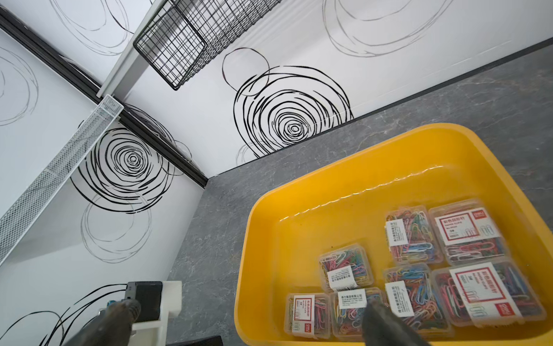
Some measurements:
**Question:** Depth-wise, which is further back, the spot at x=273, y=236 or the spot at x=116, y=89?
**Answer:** The spot at x=116, y=89.

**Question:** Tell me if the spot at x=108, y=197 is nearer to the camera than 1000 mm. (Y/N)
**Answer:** Y.

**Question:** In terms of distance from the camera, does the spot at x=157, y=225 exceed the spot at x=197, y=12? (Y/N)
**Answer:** Y.

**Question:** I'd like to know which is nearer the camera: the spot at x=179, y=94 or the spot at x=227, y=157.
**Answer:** The spot at x=179, y=94.

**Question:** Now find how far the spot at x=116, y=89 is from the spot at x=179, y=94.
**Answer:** 209 mm.

